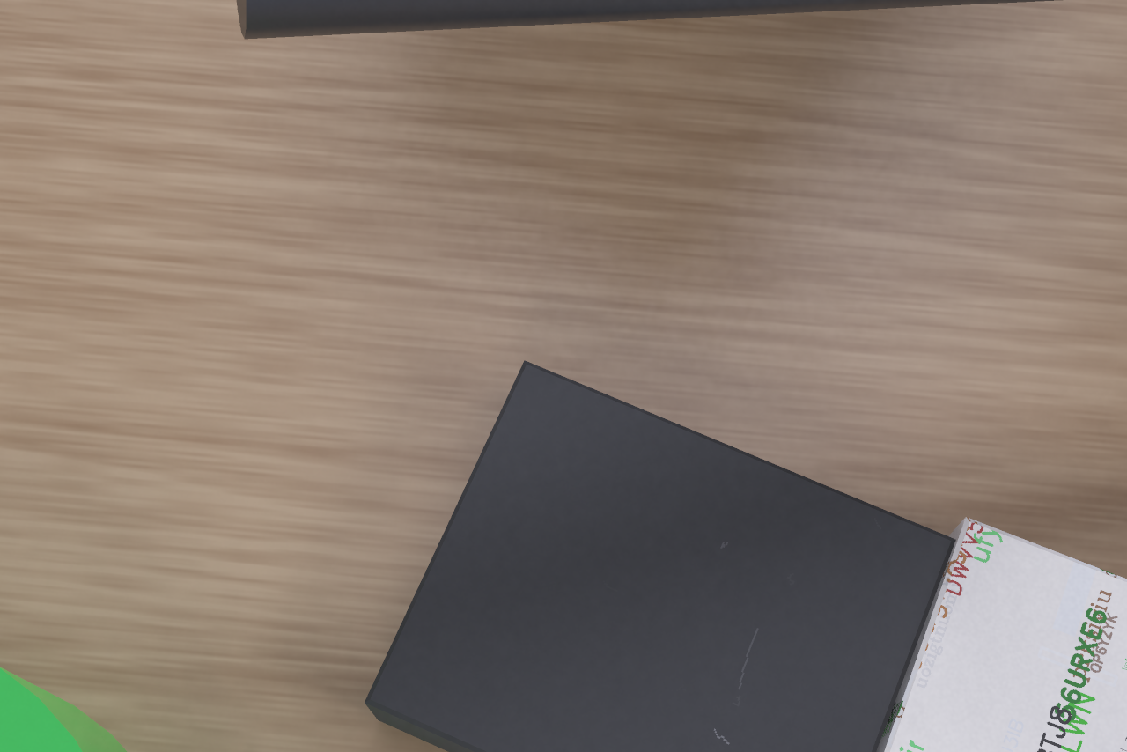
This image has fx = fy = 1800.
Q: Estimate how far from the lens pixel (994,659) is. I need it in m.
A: 0.305m
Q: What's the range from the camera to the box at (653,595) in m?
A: 0.311m
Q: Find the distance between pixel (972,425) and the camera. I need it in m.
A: 0.347m
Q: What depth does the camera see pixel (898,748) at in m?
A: 0.300m
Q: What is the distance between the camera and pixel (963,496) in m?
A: 0.342m
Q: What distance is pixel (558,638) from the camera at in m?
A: 0.308m
